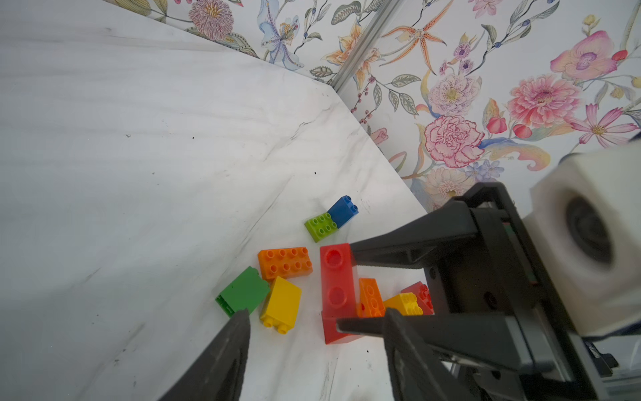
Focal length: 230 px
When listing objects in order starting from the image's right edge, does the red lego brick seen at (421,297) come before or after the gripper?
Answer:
before
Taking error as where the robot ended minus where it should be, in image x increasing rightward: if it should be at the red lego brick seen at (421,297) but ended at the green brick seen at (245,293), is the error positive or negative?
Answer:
negative
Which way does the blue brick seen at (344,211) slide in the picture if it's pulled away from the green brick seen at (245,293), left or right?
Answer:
right
